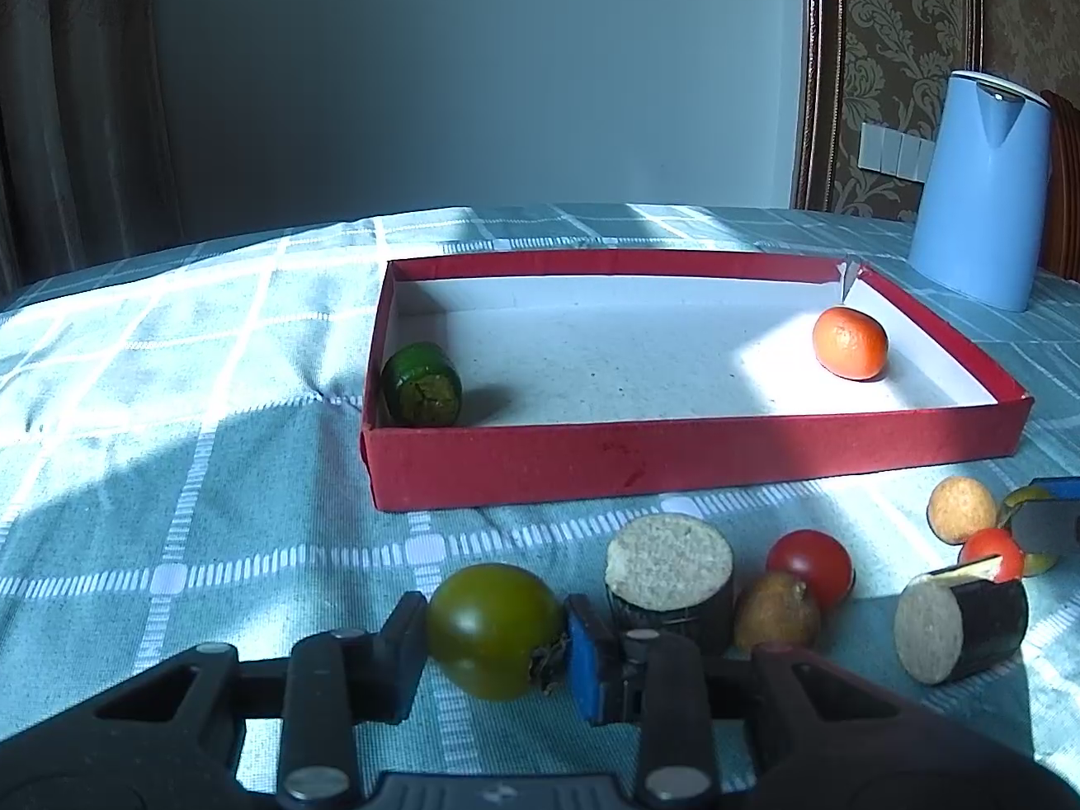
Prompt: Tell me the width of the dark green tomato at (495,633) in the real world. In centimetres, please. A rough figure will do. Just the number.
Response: 3

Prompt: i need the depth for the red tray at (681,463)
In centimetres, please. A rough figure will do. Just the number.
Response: 21

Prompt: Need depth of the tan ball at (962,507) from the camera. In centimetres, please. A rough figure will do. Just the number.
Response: 18

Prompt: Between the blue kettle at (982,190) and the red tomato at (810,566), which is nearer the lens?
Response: red tomato

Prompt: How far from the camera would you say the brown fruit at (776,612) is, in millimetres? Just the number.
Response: 144

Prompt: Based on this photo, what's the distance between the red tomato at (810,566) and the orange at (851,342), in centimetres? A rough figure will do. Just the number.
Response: 17

